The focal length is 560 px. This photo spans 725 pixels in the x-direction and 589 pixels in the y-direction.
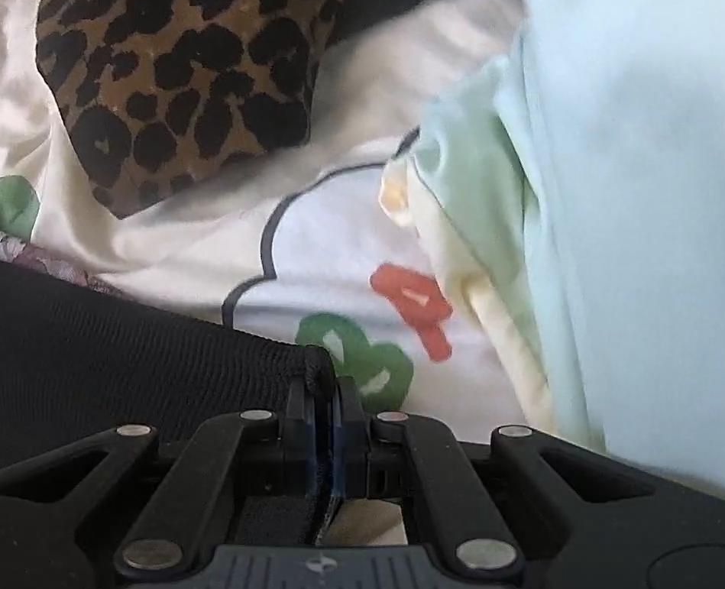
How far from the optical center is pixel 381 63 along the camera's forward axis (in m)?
0.22

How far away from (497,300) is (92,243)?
165mm

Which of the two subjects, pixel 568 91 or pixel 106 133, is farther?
pixel 106 133

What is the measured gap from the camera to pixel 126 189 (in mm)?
201

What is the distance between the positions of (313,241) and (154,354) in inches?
2.60

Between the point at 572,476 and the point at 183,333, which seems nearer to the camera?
the point at 572,476

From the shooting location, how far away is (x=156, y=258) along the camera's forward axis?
0.701 feet

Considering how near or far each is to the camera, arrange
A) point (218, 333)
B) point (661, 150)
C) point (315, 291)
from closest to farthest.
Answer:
point (661, 150) < point (218, 333) < point (315, 291)

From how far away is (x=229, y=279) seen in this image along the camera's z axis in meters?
0.20

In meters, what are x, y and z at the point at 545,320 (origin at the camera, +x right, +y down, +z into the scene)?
(0.050, 0.008, 0.151)

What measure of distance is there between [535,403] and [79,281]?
0.18 m

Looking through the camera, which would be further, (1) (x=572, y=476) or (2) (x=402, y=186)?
(2) (x=402, y=186)

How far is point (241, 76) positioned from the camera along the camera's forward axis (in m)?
0.19

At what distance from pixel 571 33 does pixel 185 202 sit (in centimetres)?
17.6

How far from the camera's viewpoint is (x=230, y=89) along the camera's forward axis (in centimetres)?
19.2

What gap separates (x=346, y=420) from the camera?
104mm

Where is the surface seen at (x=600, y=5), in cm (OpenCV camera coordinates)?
(3.4, -4.0, 6.8)

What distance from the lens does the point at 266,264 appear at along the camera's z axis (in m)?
0.20

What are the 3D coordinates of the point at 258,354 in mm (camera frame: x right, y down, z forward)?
(-30, 18, 163)

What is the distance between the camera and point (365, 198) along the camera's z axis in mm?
196

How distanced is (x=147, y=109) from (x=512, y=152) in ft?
0.42

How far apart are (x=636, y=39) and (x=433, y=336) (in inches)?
5.20

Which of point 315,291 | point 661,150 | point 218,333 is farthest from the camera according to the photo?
point 315,291
